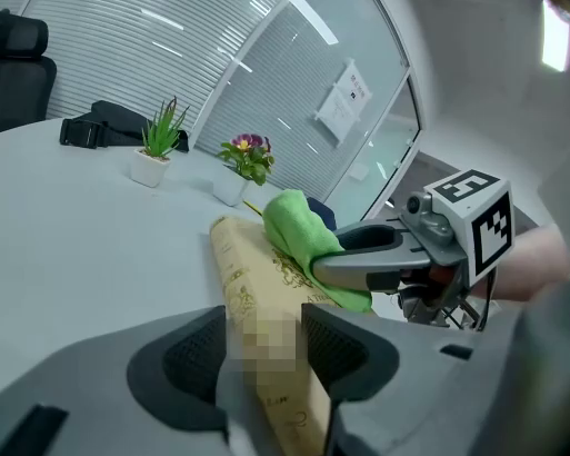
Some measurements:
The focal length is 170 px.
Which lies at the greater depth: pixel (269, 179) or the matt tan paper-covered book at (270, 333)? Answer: Pixel (269, 179) is more distant.
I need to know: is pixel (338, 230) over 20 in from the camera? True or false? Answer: false
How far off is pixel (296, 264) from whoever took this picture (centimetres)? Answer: Approximately 17.6 cm.
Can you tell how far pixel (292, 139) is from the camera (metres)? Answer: It's roughly 0.923 m from the lens.
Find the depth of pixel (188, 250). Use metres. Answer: Roughly 0.157 m.
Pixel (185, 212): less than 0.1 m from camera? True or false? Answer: false
